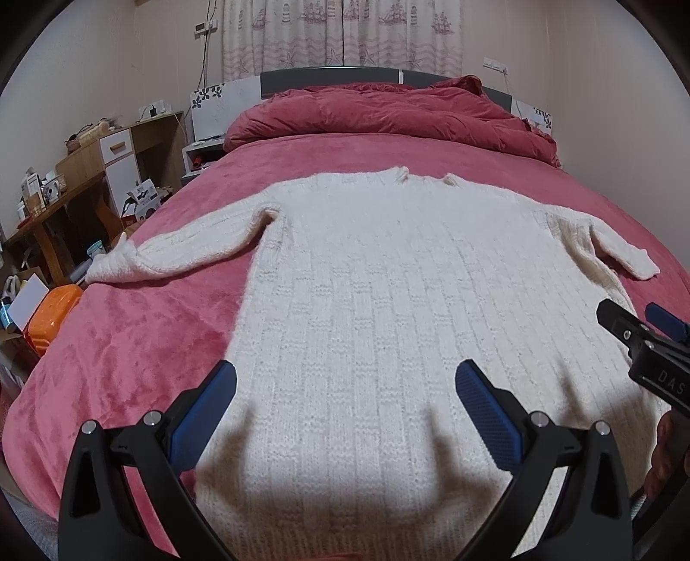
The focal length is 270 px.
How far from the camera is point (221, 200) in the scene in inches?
16.13

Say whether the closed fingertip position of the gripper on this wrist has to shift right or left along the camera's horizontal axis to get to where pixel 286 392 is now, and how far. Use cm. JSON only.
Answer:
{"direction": "left", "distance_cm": 3.6}

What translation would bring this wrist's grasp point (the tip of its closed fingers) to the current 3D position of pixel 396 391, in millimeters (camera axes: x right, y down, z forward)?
(33, 29, 27)

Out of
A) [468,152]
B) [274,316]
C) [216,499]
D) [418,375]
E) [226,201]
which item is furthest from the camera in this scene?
[468,152]

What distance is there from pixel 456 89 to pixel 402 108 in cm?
69.3

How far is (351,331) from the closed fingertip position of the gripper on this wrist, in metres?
0.063

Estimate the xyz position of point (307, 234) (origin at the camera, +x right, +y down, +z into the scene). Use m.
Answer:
(-0.040, -0.059, 0.282)

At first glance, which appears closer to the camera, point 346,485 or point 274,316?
point 346,485

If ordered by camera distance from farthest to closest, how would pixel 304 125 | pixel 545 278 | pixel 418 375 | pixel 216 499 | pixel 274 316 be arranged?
pixel 304 125 → pixel 545 278 → pixel 274 316 → pixel 418 375 → pixel 216 499

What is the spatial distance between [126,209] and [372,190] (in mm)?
1367

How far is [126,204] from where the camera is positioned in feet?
3.265

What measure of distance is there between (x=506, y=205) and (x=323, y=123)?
838mm

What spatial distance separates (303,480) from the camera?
0.115m

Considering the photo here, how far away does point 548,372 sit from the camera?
0.515 ft

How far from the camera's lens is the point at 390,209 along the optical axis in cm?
32.8

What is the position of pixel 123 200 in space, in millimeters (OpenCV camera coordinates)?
(-1167, -474, 984)

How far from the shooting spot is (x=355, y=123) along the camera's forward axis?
918mm

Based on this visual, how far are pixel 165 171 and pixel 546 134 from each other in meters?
2.659

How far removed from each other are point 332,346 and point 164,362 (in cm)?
13.8

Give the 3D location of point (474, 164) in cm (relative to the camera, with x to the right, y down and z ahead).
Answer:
(37.6, -36.4, 64.6)

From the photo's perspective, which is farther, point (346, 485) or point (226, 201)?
point (226, 201)

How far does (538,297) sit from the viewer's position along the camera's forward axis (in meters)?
0.217

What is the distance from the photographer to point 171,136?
1482mm

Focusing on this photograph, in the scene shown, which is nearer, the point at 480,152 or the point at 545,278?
the point at 545,278

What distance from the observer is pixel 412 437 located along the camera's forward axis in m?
0.134

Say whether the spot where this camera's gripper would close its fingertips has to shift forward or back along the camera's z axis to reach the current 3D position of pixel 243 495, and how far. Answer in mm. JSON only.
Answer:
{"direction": "back", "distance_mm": 26}

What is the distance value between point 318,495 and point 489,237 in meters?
0.313
